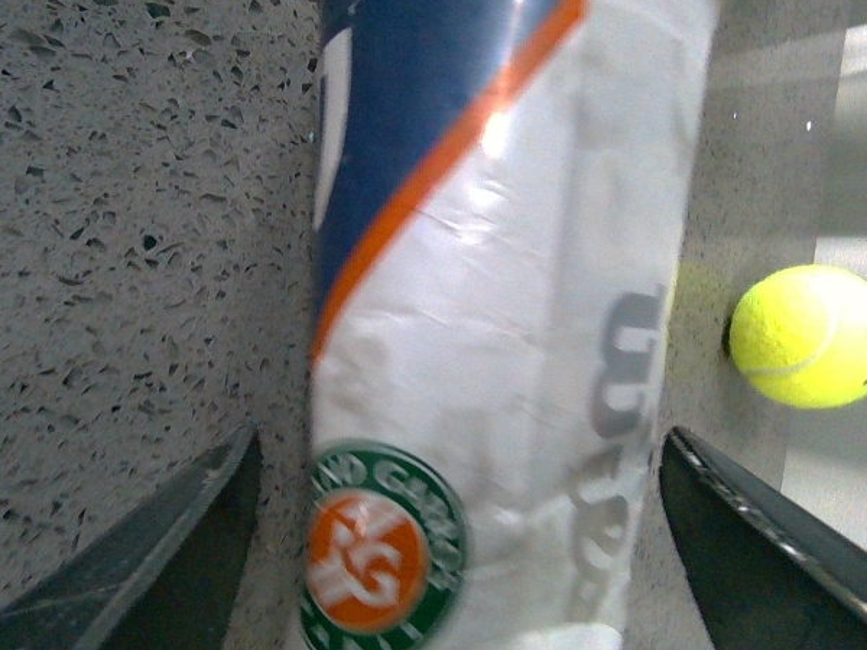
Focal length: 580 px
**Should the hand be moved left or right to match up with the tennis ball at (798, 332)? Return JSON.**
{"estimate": "right"}

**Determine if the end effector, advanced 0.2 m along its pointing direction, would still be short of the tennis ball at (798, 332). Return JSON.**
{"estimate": false}

